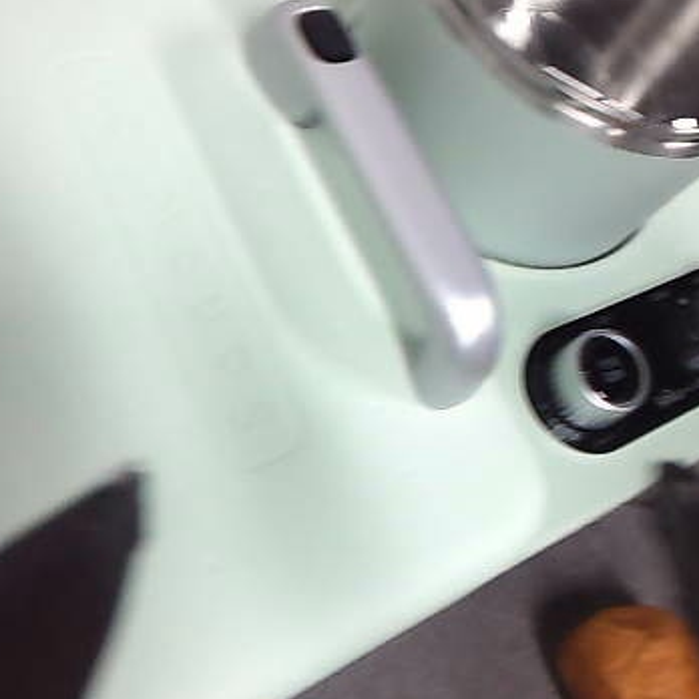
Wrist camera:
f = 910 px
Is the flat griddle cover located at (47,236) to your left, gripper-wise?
yes
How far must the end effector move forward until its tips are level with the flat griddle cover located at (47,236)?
15.1 cm
